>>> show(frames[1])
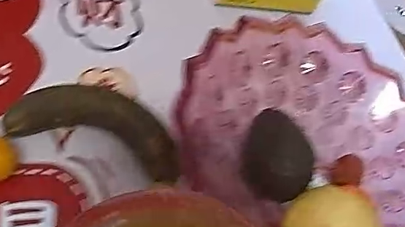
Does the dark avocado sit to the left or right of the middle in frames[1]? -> right
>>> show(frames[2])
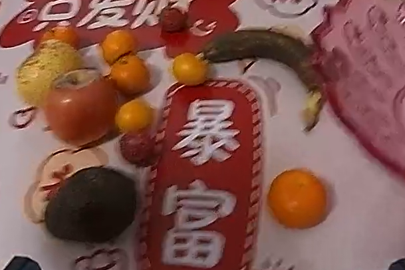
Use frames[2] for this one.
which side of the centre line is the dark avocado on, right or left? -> left
